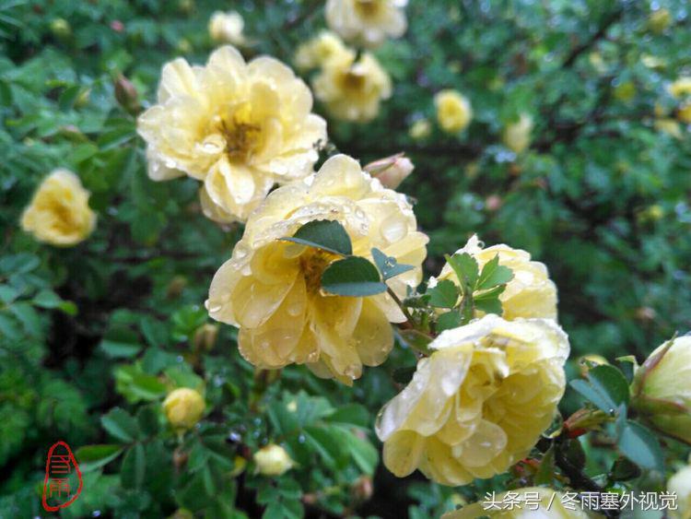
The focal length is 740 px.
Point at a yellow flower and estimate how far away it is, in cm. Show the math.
Position in the image: (297, 271)
Opposite edges: (258, 365), (378, 181)
Size in the image = √((378 − 258)² + (365 − 181)²) = 220 px
Real size ≈ 4.6 cm
Depth = focal length × real size / size in the image = 740 × 4.6 / 220 = 15.5 cm
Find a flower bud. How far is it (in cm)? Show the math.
Position in the image: (391, 170)
Opposite edges: (368, 172), (414, 167)
Size in the image = √((414 − 368)² + (172 − 167)²) = 46 px
Real size ≈ 1.2 cm
Depth = focal length × real size / size in the image = 740 × 1.2 / 46 = 19.3 cm
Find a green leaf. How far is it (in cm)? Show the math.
Position in the image: (323, 237)
Opposite edges: (281, 238), (352, 244)
Size in the image = √((352 − 281)² + (244 − 238)²) = 71 px
Real size ≈ 1.4 cm
Depth = focal length × real size / size in the image = 740 × 1.4 / 71 = 14.6 cm
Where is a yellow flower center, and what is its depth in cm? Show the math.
Position in the image: (240, 134)
Opposite edges: (240, 159), (242, 105)
Size in the image = √((242 − 240)² + (159 − 105)²) = 54 px
Real size ≈ 1.5 cm
Depth = focal length × real size / size in the image = 740 × 1.5 / 54 = 20.6 cm
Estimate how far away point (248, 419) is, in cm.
22.3
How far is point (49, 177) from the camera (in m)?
0.254
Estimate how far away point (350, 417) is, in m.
0.232
